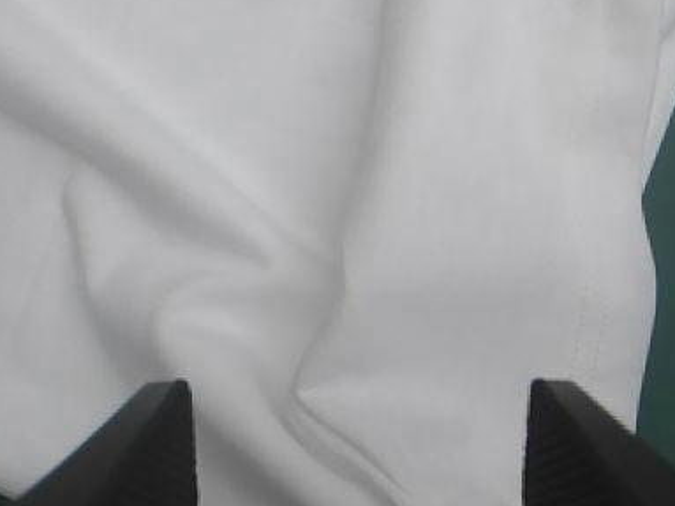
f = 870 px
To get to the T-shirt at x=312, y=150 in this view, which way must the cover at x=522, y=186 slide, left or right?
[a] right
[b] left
b
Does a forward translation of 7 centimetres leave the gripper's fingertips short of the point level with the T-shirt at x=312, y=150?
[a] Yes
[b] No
a
